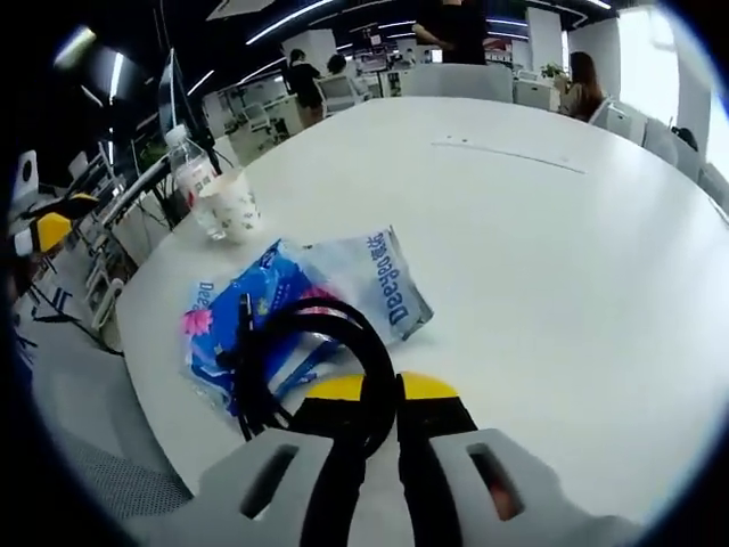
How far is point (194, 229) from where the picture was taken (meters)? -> 0.349 meters
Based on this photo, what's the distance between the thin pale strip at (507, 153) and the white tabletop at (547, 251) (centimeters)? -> 24.1 centimeters
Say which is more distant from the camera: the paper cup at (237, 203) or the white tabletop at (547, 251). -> the paper cup
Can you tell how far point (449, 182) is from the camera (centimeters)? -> 28.6 centimeters
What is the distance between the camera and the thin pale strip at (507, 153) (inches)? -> 13.1 inches
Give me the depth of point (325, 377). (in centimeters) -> 14.4 centimeters
